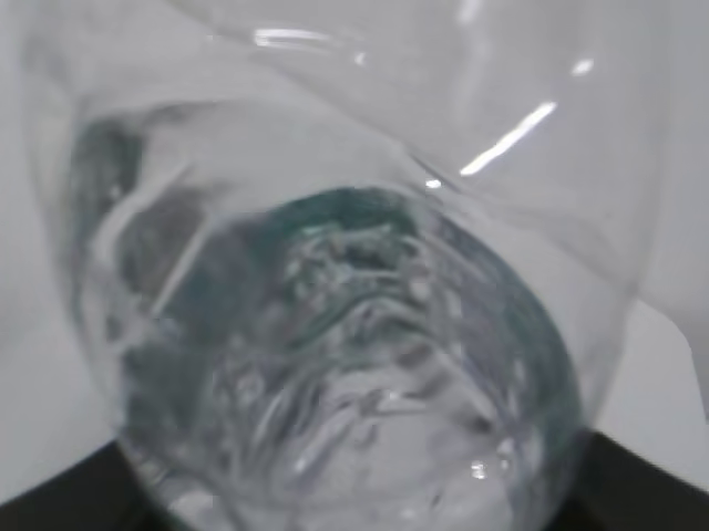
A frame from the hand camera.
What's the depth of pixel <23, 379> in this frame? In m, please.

The camera is 0.243m from pixel <23, 379>.

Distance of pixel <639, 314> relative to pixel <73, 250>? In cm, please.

About 48.0cm, straight-line.

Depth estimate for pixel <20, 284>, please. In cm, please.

It's 27.0cm away.

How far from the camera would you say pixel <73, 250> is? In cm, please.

Its depth is about 28.9cm.

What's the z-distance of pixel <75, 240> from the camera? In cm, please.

29.2cm or so.

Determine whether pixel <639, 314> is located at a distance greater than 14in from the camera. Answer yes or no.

yes

